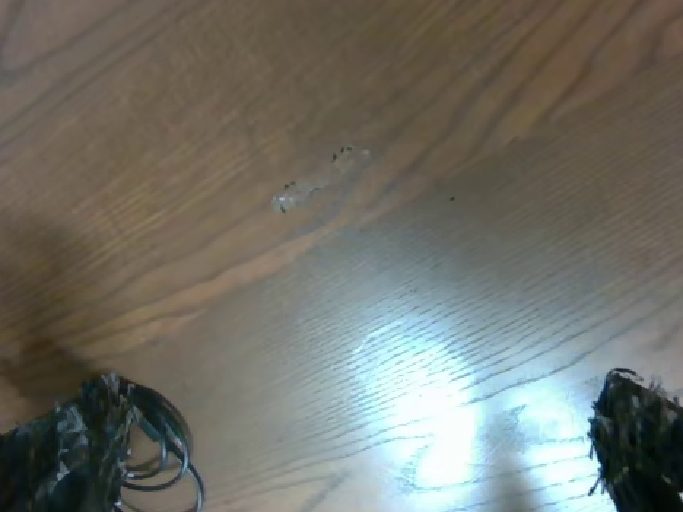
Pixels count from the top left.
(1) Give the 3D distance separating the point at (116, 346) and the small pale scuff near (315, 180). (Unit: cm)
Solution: They're about 23.7 cm apart.
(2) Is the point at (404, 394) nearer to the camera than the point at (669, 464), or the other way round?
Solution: The point at (669, 464) is closest.
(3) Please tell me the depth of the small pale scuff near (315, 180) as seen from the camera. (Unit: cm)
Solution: 34.4 cm from the camera.
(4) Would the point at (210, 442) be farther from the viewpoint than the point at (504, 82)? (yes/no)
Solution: Yes.
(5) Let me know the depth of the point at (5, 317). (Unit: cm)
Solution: The depth is 43.2 cm.
